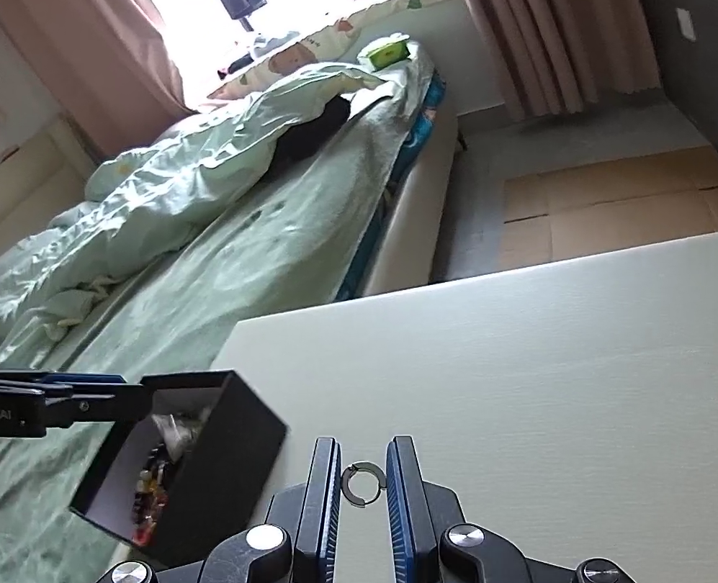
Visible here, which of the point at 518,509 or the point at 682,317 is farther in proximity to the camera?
the point at 682,317

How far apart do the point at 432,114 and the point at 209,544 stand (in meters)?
1.222

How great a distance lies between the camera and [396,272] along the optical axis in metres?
0.778

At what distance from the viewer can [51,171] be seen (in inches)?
78.58

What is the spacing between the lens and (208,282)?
21.18 inches

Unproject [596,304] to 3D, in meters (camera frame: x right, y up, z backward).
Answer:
(0.133, -0.005, -0.224)

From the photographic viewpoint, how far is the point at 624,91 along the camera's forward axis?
126.1 cm

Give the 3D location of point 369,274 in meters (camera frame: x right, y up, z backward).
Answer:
(0.016, 0.027, -0.710)

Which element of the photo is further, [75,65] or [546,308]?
[75,65]

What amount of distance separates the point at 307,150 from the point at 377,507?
69.7 cm

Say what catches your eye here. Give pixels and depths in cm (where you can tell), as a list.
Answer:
- small silver ring (364,483)
- box (224,463): 22.1 cm

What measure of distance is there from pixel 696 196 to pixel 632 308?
959mm

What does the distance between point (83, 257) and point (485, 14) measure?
1.374 meters

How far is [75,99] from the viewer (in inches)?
73.83

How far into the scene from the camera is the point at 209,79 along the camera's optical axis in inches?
85.32

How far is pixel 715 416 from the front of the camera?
141 mm

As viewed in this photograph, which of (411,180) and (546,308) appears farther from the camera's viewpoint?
(411,180)

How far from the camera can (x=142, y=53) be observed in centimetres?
157.2
